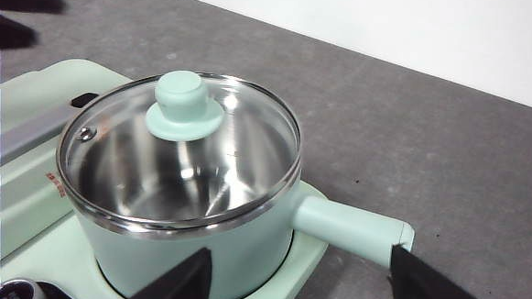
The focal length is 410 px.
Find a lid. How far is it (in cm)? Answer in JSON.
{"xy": [194, 157], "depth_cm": 25.8}
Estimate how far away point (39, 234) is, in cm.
31.8
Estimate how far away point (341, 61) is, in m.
0.679
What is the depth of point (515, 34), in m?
0.576
